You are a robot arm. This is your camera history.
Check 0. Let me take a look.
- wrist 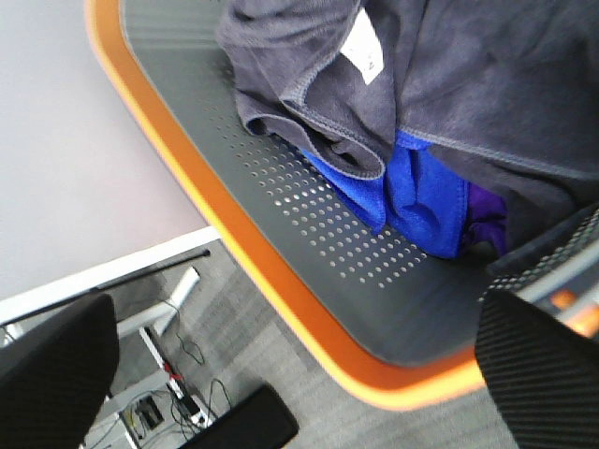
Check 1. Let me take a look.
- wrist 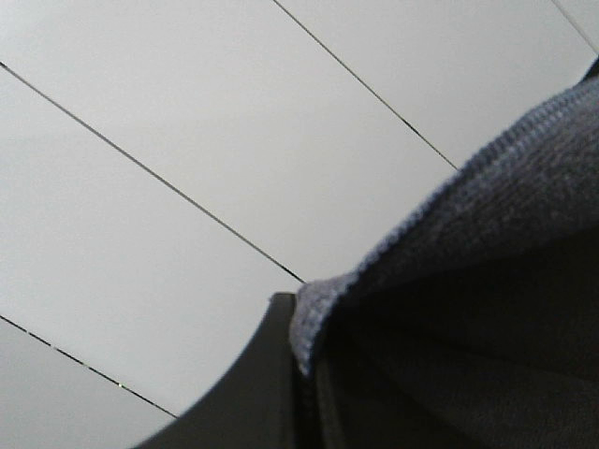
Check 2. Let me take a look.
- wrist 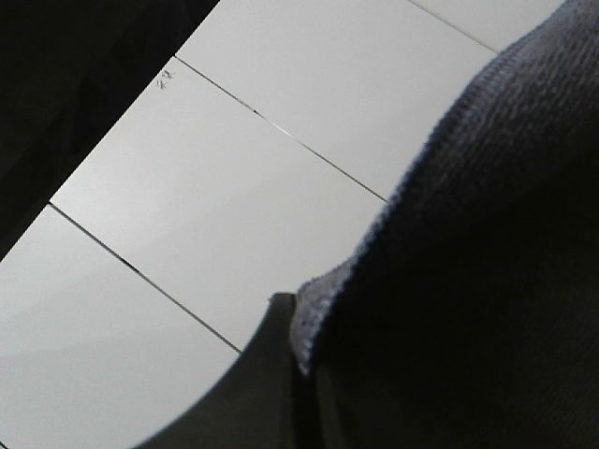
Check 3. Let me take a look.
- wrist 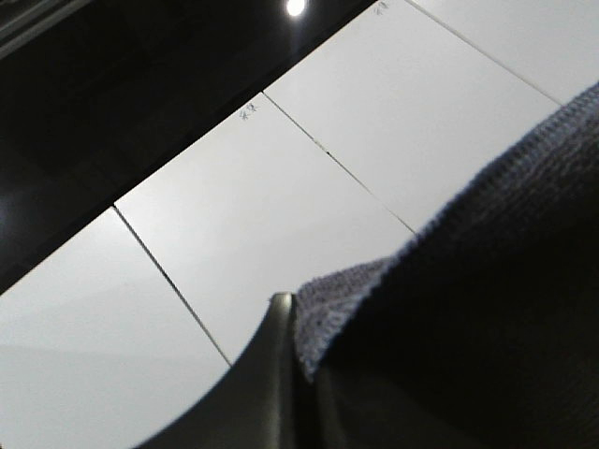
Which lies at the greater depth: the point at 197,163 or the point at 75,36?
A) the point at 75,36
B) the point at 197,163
A

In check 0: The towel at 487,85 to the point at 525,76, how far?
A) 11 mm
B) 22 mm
B

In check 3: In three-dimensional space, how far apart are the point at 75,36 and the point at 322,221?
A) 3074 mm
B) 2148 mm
B

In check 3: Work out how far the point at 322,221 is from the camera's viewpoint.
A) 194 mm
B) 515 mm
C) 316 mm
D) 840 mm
D

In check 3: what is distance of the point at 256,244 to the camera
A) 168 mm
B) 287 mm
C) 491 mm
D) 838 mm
D

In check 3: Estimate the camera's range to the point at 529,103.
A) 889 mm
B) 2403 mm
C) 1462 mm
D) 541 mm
A

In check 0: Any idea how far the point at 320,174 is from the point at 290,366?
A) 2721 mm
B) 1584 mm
B

